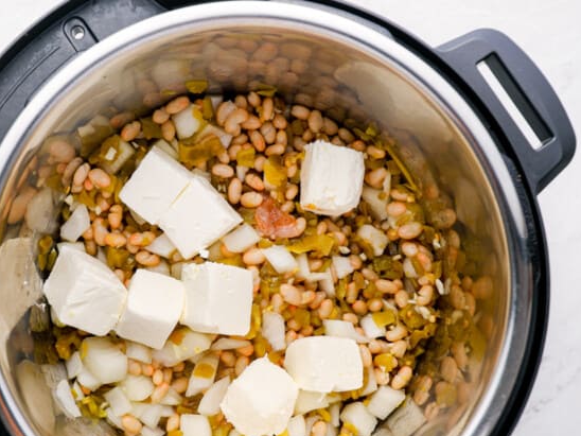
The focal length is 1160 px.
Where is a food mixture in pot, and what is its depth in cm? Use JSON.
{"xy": [248, 290], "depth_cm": 51.7}
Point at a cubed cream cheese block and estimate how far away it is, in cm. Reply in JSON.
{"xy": [85, 292], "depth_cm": 50.0}
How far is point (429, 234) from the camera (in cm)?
53.6
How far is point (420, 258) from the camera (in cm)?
53.5
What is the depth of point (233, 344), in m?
0.533
